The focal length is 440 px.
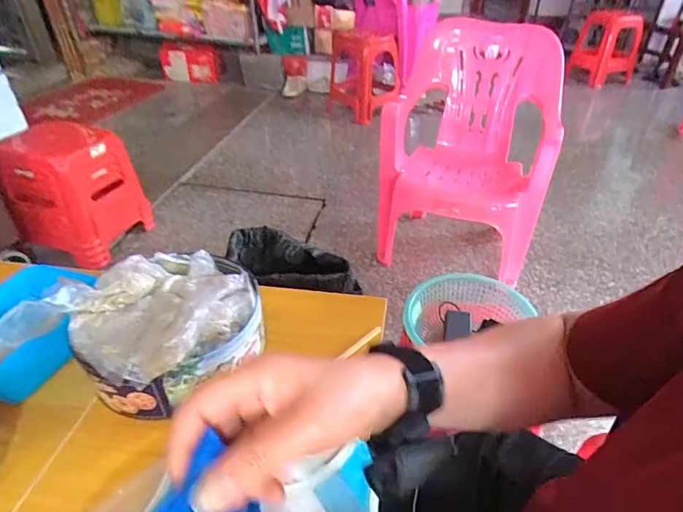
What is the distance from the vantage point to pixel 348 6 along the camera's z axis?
2.054m

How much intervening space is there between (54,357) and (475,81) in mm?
1320

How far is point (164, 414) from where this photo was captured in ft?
1.543

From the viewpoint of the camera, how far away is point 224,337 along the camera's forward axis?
1.541 feet

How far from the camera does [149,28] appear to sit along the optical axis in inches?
86.14

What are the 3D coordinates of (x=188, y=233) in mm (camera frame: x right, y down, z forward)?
(-487, -72, 1497)

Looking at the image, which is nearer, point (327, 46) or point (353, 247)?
point (353, 247)

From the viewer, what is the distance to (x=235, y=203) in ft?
5.338

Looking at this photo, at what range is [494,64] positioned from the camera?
1312mm

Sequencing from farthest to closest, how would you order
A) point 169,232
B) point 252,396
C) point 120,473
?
point 169,232, point 120,473, point 252,396

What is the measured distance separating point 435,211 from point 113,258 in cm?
93.6

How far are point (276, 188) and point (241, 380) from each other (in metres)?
1.510

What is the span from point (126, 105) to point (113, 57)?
0.356 metres

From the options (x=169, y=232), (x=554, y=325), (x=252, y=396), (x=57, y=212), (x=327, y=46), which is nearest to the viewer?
(x=252, y=396)

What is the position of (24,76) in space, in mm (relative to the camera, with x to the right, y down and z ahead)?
(-1499, -855, 2287)

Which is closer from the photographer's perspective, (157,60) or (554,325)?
(554,325)

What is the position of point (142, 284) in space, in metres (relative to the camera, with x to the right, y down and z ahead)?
(-0.217, 0.032, 0.516)

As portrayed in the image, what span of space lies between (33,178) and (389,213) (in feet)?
3.066

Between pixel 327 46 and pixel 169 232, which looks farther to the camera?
pixel 327 46

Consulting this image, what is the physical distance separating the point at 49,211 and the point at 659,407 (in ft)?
4.674

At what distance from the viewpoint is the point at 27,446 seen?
1.511 ft

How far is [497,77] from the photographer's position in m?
1.329

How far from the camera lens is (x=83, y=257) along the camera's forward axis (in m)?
1.350
